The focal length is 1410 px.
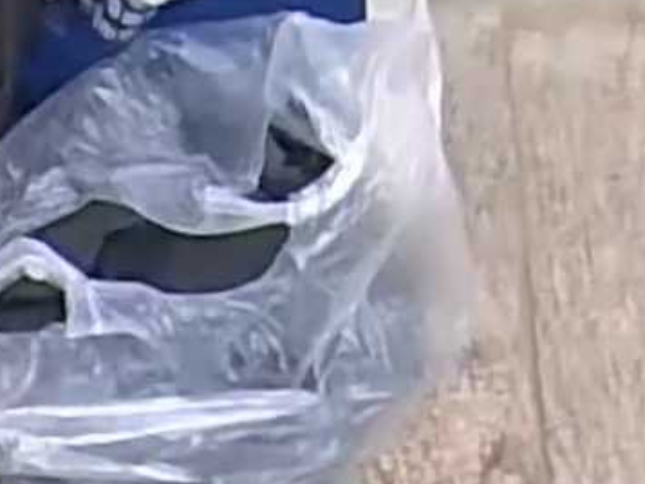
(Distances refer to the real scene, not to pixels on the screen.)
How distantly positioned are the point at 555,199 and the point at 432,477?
216 mm

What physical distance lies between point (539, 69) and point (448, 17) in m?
0.084

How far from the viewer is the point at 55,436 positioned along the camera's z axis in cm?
57.9

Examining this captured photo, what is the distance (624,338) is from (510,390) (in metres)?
0.073

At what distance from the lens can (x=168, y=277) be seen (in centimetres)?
60.7

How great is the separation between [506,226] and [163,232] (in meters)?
0.257

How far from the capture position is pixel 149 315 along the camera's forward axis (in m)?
0.580

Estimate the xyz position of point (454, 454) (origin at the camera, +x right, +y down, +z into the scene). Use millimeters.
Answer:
(63, 104, 706)

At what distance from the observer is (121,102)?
2.253 ft

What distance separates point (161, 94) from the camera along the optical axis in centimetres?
69.9

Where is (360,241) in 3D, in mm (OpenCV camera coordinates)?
(14, 0, 579)

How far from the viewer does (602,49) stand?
933 millimetres

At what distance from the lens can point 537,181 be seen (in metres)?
0.849

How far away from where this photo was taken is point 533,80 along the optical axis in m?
0.912

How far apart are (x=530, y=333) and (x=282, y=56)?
241 millimetres

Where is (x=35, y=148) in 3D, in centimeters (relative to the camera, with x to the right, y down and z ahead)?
(-14.1, -4.6, 68.3)

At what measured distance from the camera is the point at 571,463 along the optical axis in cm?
71.1
